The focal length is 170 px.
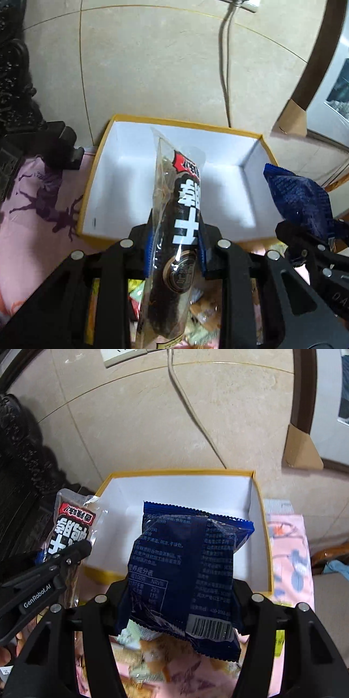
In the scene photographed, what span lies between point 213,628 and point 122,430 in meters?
0.35

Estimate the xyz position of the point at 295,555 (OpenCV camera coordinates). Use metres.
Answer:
(0.250, 0.066, 0.271)

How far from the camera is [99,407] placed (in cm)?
24.1

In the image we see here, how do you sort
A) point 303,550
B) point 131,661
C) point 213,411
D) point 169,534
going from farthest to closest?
point 303,550, point 213,411, point 131,661, point 169,534

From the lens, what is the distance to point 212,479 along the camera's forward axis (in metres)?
0.31

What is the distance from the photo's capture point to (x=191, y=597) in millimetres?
85

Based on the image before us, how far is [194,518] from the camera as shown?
10.9cm

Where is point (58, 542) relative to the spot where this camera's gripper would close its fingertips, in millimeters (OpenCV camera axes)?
(-138, -16, 26)

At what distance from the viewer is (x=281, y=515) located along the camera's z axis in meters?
0.34

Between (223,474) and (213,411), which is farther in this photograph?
(223,474)

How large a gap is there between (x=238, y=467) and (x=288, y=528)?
0.18 metres

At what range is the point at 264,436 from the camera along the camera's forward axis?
0.25 meters

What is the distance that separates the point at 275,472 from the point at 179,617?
371 mm

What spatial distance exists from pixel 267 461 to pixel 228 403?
156mm

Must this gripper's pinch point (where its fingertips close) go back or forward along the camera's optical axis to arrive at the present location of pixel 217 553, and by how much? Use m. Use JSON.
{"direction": "back", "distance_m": 0.035}

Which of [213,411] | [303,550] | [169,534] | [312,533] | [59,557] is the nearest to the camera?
[169,534]

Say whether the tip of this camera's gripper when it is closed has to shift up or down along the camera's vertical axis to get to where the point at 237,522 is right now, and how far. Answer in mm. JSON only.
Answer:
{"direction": "up", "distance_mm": 39}

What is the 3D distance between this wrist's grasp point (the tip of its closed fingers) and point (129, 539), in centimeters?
25.7

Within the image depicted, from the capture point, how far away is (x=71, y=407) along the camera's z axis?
0.763ft

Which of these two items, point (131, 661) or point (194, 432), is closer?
point (131, 661)

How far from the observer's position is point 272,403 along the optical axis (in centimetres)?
19.1

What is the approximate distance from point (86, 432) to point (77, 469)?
0.14 metres

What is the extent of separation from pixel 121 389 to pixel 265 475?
353mm

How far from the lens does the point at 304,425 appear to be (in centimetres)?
17.6

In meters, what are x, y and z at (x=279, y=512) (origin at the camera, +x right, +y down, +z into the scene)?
(0.255, -0.029, 0.345)

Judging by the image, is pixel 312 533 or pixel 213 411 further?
pixel 312 533

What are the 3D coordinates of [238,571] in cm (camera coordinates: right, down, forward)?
(11.6, 8.8, 27.7)
